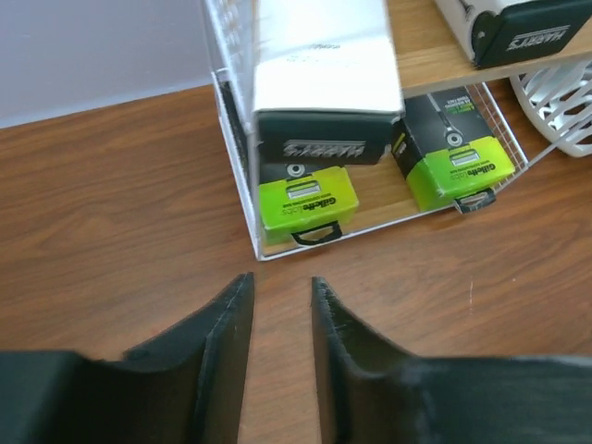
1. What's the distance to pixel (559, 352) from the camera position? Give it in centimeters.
I'd estimate 39.4 centimeters.
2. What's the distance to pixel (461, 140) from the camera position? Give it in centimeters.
I'd estimate 40.1 centimeters.
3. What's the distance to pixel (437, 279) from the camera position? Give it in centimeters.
I'd estimate 41.1 centimeters.
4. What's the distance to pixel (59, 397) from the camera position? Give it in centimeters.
I'd estimate 3.2 centimeters.
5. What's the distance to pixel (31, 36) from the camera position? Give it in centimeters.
I'd estimate 35.7 centimeters.
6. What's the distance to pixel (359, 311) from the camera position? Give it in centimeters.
I'd estimate 39.0 centimeters.
